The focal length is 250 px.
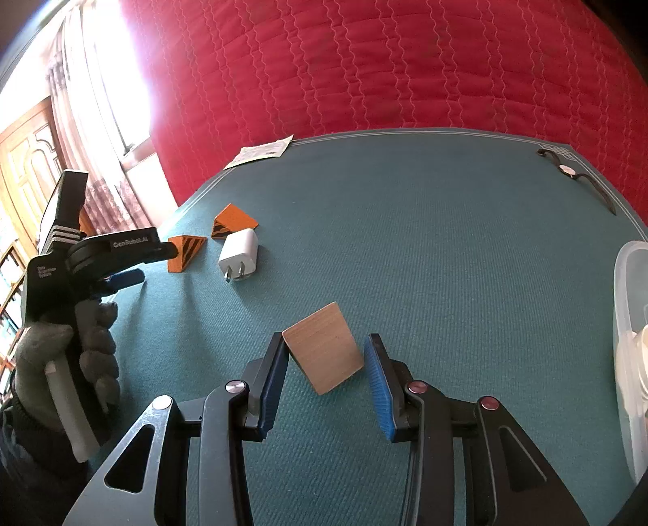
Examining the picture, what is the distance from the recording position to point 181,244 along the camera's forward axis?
24.2cm

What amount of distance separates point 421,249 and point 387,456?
146 mm

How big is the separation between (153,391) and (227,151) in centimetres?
64.8

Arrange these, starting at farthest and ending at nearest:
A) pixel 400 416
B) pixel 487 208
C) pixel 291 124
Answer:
pixel 291 124 → pixel 487 208 → pixel 400 416

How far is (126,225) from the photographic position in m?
1.459

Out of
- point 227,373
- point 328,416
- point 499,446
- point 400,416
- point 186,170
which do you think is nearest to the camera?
point 499,446

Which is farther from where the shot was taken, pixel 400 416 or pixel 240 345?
pixel 240 345

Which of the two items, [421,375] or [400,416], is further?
[421,375]

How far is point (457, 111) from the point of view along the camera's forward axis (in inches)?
14.41

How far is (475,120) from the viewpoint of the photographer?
1.183ft

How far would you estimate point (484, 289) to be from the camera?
143 mm

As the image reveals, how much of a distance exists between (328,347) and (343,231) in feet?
0.428

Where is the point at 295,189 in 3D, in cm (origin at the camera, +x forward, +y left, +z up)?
(31.1, 3.9, 11.1)

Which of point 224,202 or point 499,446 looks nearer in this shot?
point 499,446

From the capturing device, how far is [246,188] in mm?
365

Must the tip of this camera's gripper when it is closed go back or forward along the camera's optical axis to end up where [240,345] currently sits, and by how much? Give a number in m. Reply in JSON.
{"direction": "forward", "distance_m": 0.030}

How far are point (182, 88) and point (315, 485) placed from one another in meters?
0.862

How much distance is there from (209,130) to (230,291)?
609mm

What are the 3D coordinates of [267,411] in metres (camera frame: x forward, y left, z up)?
(0.072, 0.019, -0.045)

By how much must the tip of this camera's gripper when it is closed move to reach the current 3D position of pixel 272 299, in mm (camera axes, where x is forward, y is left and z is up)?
(54, 40, 18)

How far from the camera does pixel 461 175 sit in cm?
25.1

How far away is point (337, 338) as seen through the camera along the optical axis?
0.118 metres

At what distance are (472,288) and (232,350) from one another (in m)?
0.168

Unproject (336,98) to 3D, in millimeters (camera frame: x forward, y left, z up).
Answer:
(431, -24, 374)

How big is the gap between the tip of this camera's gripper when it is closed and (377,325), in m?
0.036

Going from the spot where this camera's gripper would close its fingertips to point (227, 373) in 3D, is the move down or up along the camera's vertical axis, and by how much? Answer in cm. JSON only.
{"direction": "down", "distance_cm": 2.7}

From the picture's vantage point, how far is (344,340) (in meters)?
0.119
